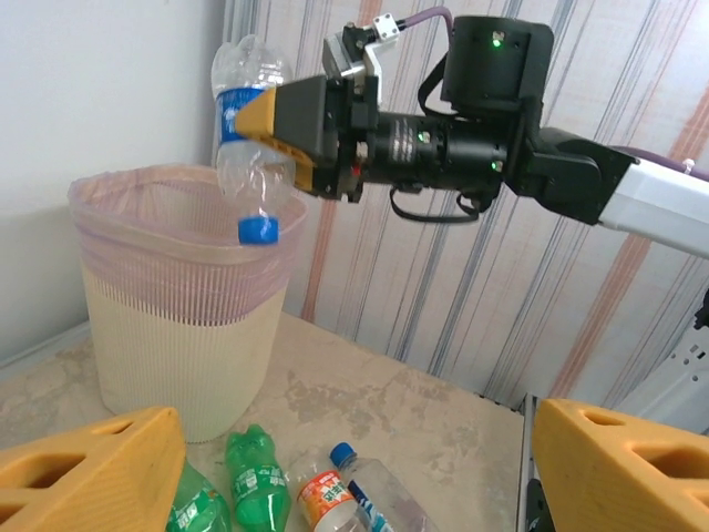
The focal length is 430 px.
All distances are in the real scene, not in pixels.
Q: How far is point x=270, y=180 from point x=495, y=87? Use a full sentence.
A: Point x=270, y=180 and point x=495, y=87 are 17.5 centimetres apart.
Q: Of the two, point x=101, y=451 and point x=270, y=180, which is closest to the camera? Use a full sentence.
A: Between point x=101, y=451 and point x=270, y=180, the lens is nearest to point x=101, y=451.
Q: Say how far point x=101, y=451 is from point x=551, y=72. Use a full sentence.
A: The segment joining point x=101, y=451 and point x=551, y=72 has a length of 74.9 centimetres.
Q: closer to camera: point x=454, y=227 or point x=551, y=72? Use a full sentence.
A: Looking at point x=454, y=227 and point x=551, y=72, the camera sits closer to point x=551, y=72.
Q: Let me know how far beyond point x=371, y=498 point x=684, y=303 sits along the viewing direction. Use a full sentence.
A: The additional distance from the camera to point x=684, y=303, beyond point x=371, y=498, is 17.9 centimetres.
Q: Tell me the distance from the camera to point x=495, y=87. Use a full sentence.
A: The estimated depth of point x=495, y=87 from the camera is 30.3 centimetres.
